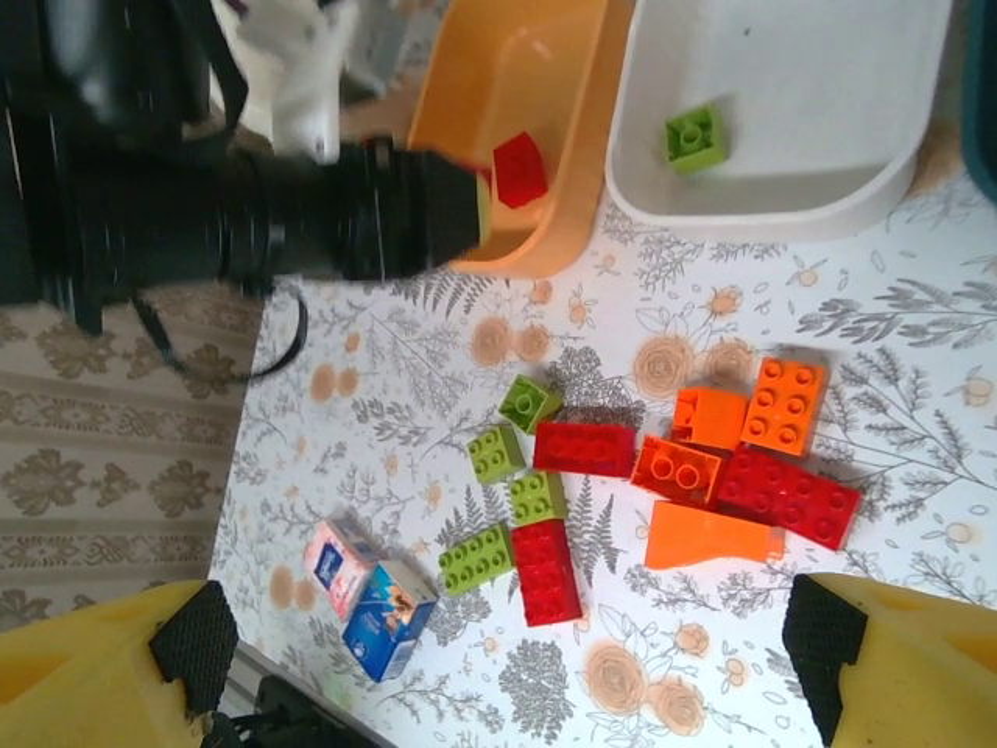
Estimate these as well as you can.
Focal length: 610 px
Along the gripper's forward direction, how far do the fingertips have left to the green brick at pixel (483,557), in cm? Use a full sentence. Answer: Ignoring sideways offset, the green brick at pixel (483,557) is ahead of the fingertips along the approach axis by 26.9 cm.
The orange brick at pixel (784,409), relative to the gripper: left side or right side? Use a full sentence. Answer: Aligning the TCP with the orange brick at pixel (784,409) requires a shift to the right.
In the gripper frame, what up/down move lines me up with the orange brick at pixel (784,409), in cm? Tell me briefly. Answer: It's 8.1 cm down in the gripper's frame.
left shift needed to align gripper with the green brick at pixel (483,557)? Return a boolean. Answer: True
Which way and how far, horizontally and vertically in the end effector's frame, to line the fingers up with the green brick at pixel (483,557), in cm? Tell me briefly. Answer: Move the gripper 1.3 cm left and 23.1 cm down.
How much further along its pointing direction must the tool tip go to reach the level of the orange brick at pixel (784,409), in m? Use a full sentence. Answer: Projected onto the approach axis, the distance from the fingertips to the orange brick at pixel (784,409) comes to 0.212 m.
